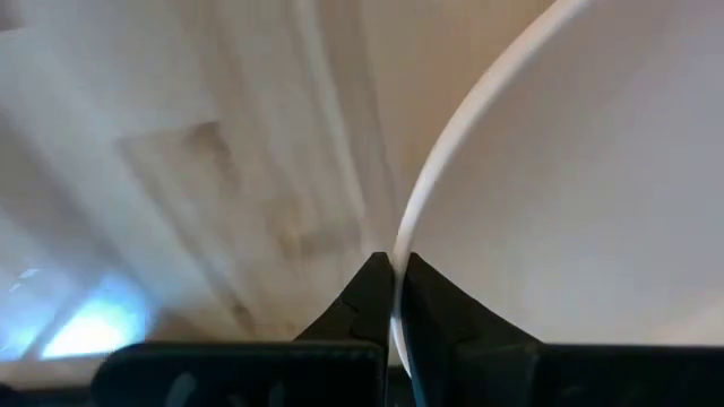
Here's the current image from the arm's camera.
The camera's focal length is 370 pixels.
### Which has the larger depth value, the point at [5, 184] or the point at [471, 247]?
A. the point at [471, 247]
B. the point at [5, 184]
B.

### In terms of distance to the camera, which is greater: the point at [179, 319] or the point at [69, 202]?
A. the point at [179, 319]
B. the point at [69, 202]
A.

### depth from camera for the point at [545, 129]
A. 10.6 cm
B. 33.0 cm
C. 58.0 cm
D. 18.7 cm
A.

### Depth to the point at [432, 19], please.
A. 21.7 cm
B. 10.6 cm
B.

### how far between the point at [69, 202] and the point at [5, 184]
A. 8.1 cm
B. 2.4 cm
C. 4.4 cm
B.

